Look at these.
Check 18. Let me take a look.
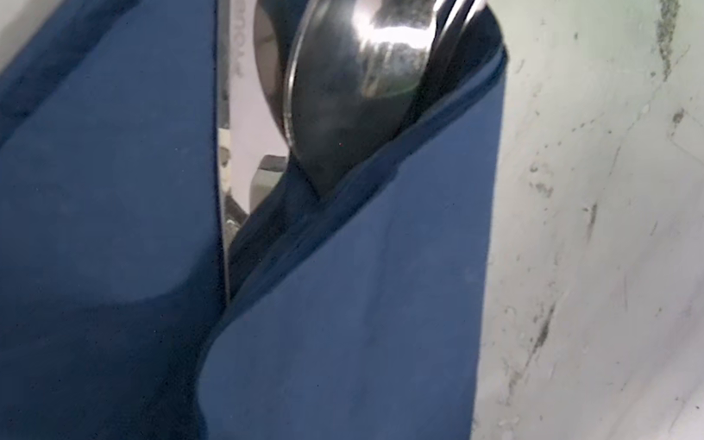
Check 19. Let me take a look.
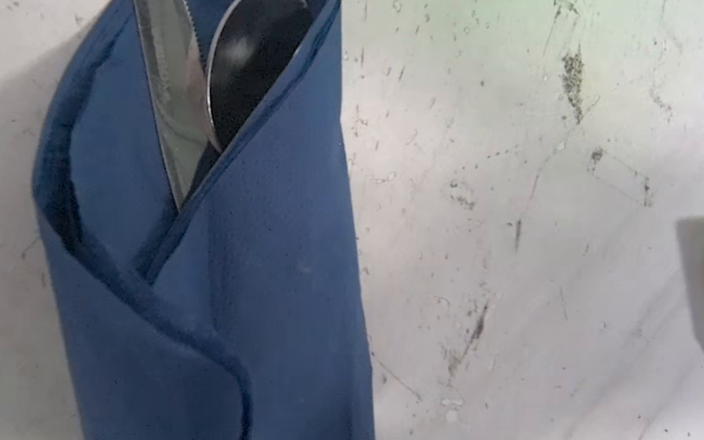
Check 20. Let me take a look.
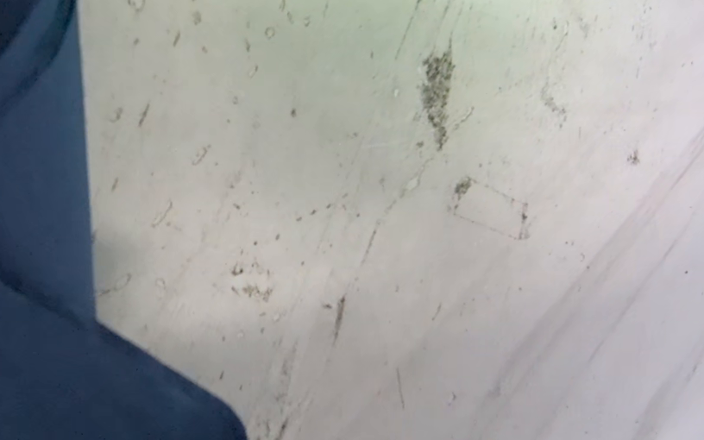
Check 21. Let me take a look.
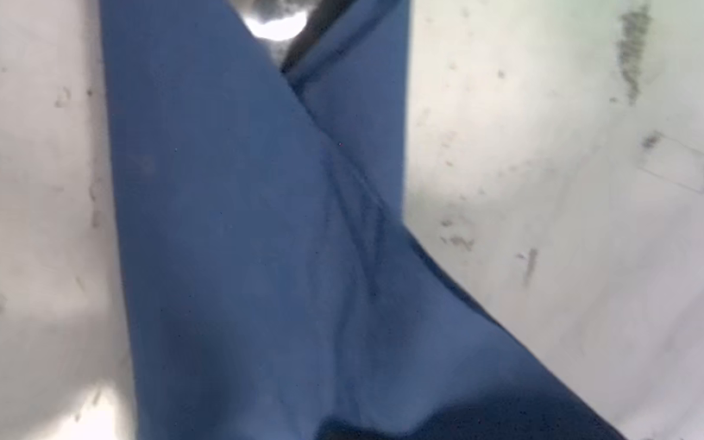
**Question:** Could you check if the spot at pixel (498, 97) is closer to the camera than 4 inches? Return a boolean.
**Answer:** False

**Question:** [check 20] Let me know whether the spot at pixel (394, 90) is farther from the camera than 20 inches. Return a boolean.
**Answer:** False

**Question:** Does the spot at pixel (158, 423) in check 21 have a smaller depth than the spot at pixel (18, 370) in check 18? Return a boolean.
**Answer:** False

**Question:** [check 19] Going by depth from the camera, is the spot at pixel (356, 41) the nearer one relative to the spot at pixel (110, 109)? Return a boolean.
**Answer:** False

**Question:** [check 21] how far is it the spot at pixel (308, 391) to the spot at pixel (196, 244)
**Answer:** 1.6 inches.

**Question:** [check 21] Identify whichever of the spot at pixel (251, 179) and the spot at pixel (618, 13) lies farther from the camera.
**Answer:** The spot at pixel (618, 13).

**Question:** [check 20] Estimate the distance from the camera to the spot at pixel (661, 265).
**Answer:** 13.8 inches.

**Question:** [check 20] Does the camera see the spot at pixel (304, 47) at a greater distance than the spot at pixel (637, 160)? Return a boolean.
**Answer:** False

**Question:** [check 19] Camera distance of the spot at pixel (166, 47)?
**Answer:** 5.5 inches.

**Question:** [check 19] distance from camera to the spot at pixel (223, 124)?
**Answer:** 5.9 inches.

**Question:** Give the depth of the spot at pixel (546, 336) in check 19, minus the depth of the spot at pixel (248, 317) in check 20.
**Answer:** 4.4 inches.

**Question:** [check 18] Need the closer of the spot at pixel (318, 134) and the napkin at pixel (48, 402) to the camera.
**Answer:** The napkin at pixel (48, 402).

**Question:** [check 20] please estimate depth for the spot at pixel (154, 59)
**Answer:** 4.5 inches.

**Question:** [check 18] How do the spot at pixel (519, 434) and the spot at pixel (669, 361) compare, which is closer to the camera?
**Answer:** The spot at pixel (519, 434).

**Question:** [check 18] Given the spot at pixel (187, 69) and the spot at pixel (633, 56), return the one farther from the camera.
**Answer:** The spot at pixel (633, 56).

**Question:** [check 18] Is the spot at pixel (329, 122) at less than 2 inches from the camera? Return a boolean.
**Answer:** False

